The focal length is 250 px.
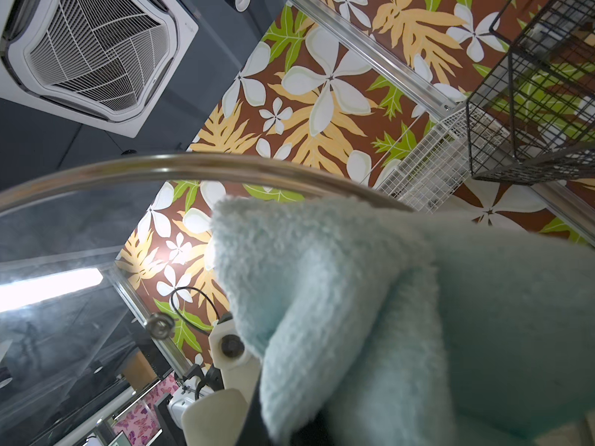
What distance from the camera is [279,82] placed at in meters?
0.74

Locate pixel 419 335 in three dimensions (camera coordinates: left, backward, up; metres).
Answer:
(-0.028, -0.061, -0.024)

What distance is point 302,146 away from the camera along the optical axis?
73.0 cm

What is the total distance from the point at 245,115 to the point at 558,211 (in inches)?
31.79

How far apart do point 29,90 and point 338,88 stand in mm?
1797

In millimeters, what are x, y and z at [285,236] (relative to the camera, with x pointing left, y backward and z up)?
(3, -64, -3)

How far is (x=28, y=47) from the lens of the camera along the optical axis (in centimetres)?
119.8

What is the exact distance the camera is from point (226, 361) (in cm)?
21.0

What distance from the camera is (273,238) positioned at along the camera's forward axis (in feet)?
0.21

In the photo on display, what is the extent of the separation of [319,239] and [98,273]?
40.69 inches

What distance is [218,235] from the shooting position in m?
0.07

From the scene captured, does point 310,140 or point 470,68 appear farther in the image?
point 310,140

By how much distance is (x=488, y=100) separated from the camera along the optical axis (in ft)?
1.57

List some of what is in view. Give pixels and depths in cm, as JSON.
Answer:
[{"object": "cloth", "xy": [407, 309], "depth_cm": 6.1}]

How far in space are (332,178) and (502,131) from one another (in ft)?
1.88

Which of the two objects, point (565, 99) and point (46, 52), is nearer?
point (565, 99)

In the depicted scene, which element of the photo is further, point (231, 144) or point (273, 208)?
point (231, 144)

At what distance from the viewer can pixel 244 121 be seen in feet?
2.53
